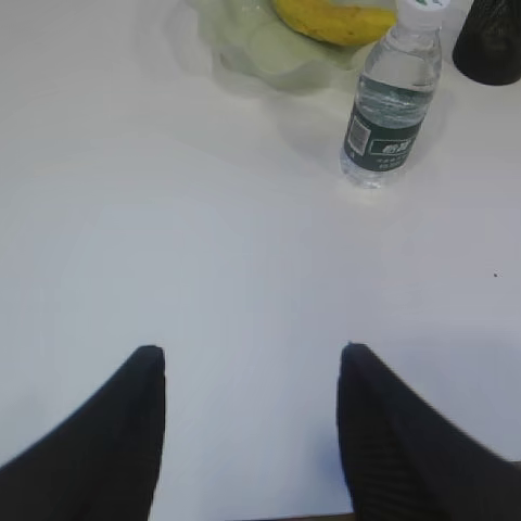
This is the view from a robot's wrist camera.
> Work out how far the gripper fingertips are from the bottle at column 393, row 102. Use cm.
34.2 cm
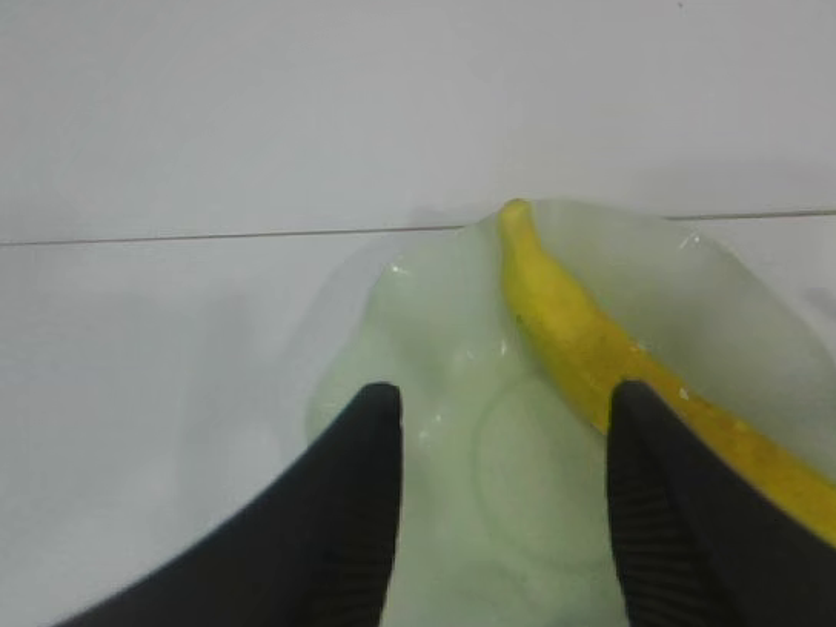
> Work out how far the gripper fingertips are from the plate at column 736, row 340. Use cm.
24.8 cm
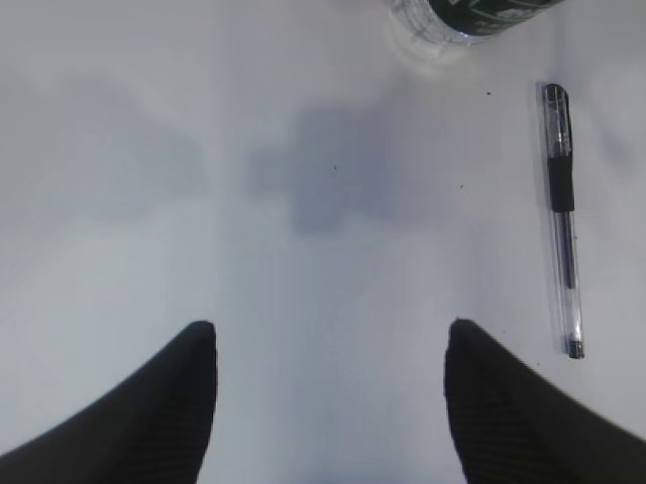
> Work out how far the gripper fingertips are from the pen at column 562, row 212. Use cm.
20.4 cm
